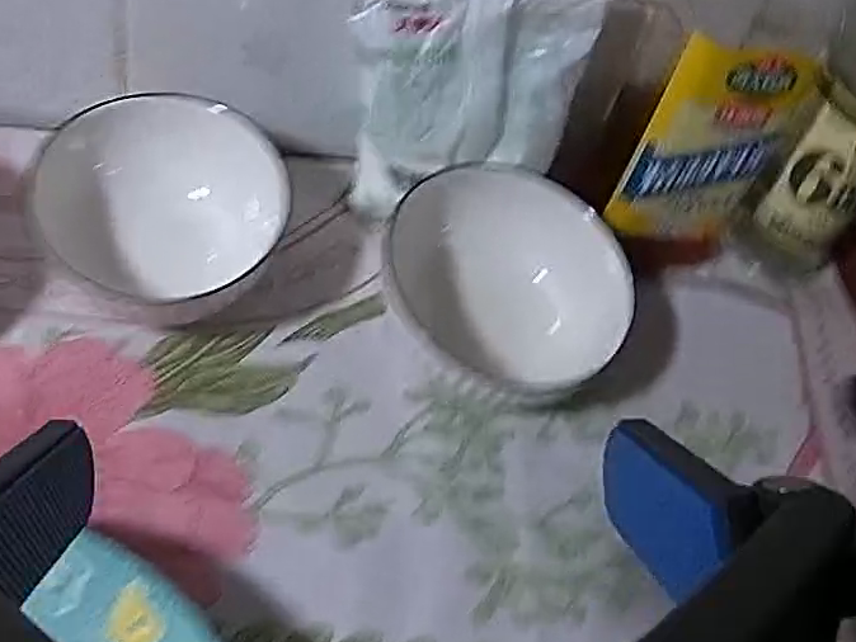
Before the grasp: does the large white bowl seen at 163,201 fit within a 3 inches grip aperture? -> no
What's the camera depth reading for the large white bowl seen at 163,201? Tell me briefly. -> About 18.3 inches from the camera.
